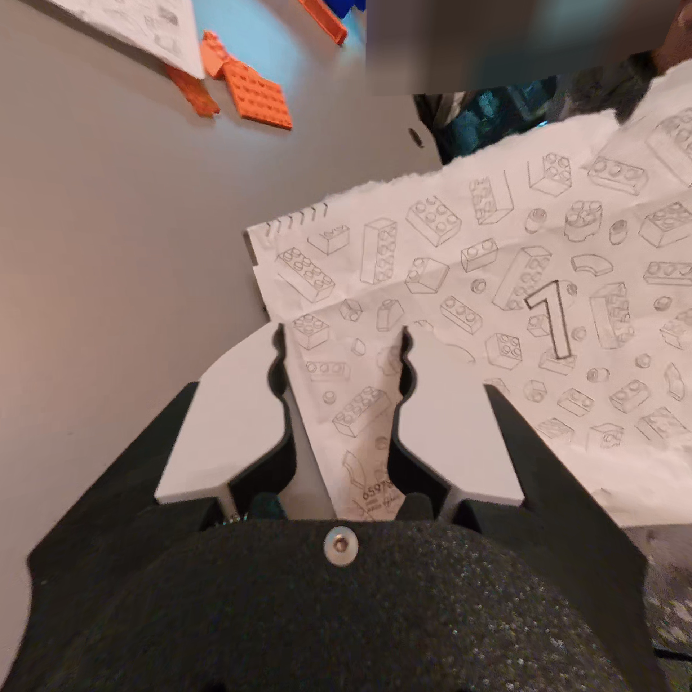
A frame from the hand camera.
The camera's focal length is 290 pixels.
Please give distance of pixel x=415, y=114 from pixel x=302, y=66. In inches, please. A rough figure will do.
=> 11
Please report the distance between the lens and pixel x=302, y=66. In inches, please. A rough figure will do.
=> 12
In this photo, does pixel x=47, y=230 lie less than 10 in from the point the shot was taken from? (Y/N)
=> Y
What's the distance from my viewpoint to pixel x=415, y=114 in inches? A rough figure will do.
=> 19
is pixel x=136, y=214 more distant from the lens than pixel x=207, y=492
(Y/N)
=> Y
